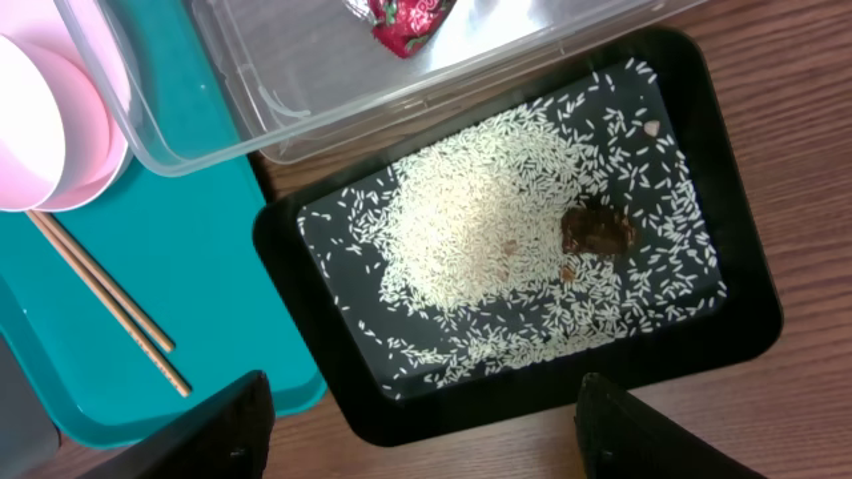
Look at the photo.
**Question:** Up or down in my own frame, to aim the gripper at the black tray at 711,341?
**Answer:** down

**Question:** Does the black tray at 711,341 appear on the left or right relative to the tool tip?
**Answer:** right

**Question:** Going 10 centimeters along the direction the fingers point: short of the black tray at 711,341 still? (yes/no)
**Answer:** yes

